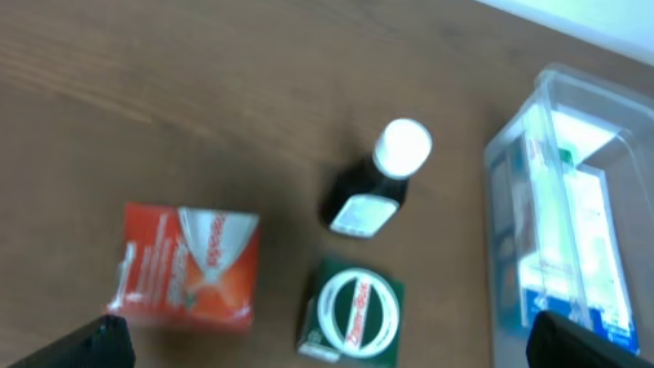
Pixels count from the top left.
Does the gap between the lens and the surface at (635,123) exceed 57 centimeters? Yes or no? No.
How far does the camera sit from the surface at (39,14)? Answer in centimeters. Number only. 35.0
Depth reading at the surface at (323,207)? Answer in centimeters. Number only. 32.4
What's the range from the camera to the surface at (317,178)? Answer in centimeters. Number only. 35.1
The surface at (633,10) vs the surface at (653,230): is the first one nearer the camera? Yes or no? No.
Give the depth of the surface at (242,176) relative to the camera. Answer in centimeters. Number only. 33.2
